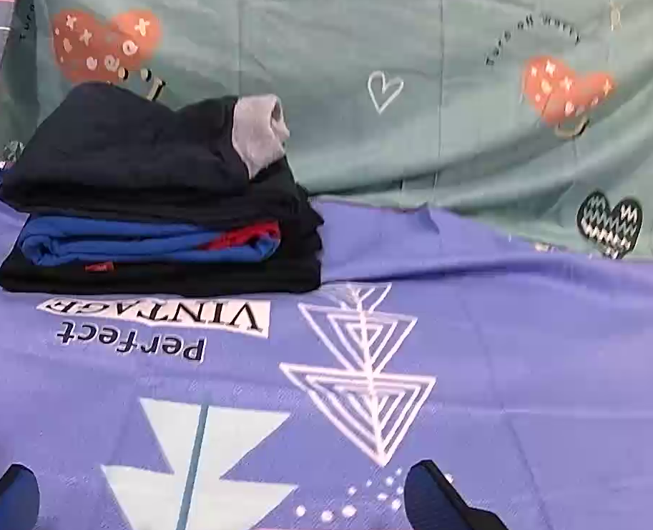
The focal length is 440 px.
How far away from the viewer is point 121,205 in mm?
293

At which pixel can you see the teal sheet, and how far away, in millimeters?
(375, 56), 477 millimeters

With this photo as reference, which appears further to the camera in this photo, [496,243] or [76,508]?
[496,243]

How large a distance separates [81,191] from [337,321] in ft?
0.689

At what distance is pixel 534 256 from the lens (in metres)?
0.449

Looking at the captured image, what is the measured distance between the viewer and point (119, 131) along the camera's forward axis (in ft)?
1.069

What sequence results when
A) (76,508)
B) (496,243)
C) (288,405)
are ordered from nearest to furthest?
(76,508)
(288,405)
(496,243)

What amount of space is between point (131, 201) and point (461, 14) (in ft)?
1.457

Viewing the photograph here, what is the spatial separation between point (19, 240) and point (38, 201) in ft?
0.116

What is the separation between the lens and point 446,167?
526 millimetres

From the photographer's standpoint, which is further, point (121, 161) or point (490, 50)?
point (490, 50)

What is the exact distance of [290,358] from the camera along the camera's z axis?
284mm

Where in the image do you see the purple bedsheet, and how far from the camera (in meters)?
(554, 391), 0.302 meters

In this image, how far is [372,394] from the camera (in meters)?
0.271

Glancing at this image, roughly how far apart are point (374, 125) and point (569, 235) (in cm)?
33.4

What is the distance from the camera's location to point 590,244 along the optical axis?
0.592 meters

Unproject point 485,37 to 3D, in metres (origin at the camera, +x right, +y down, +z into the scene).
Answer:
(0.212, -0.287, 0.475)

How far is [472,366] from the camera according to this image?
31.1 centimetres

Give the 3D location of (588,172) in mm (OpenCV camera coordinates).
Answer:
(388, -149, 555)

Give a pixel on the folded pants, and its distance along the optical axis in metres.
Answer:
[161, 206], 0.304 metres
